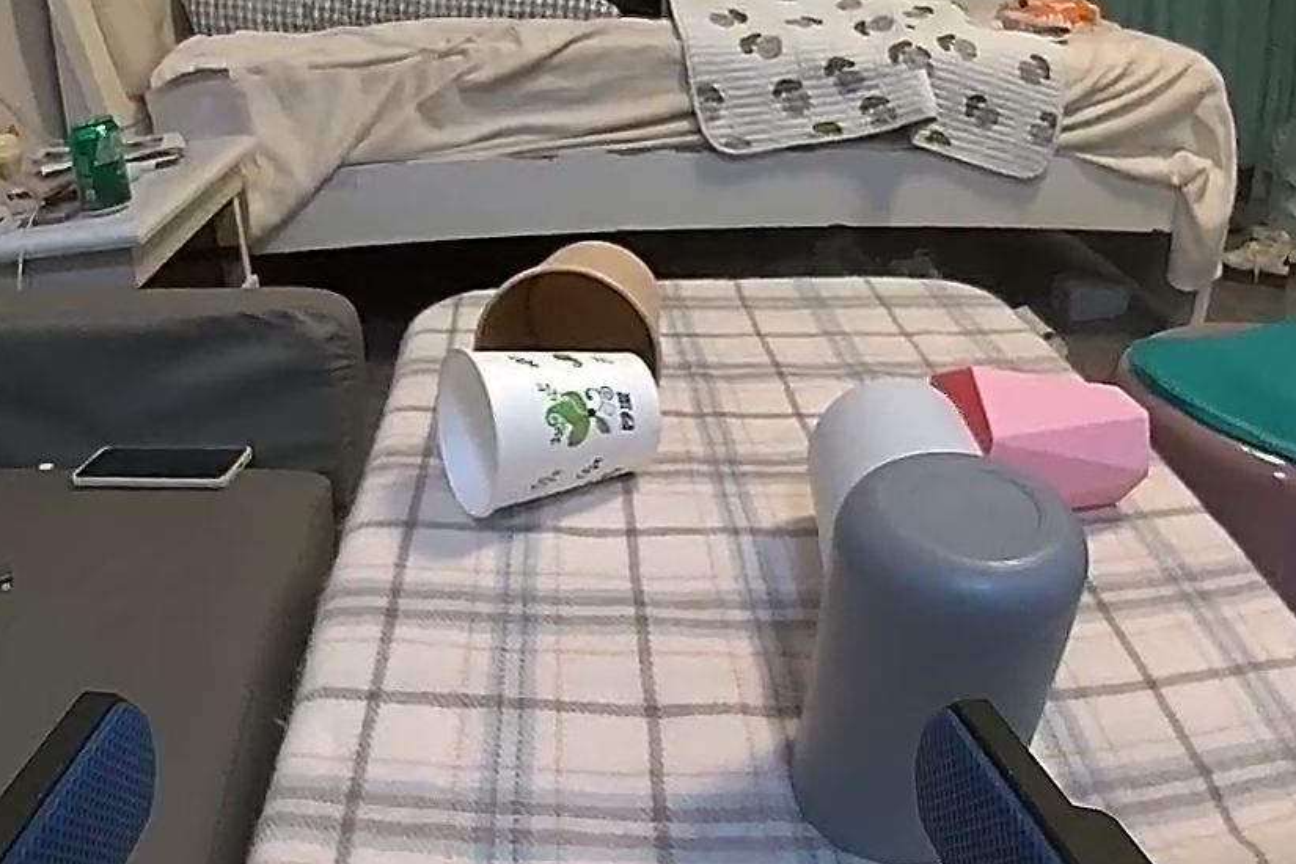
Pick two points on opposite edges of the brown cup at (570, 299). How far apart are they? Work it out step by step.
Real size: about 7.5 cm
Endpoints: (499, 290), (658, 311)
Apparent size = sqrt((658 - 499)^2 + (311 - 290)^2) = 160 px
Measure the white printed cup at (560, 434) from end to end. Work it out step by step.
Real size: about 9.9 cm
Endpoints: (435, 434), (660, 434)
Apparent size = 660 - 435 = 225 px
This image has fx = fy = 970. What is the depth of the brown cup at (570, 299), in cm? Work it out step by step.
Distance = focal length * real size / apparent size = 970 * 7.5 / 160 = 45.5 cm
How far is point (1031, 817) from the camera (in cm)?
7.9
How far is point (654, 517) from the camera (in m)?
0.407
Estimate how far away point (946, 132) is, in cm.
144.6
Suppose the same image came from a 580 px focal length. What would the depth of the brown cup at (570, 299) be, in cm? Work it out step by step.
Distance = focal length * real size / apparent size = 580 * 7.5 / 160 = 27.2 cm
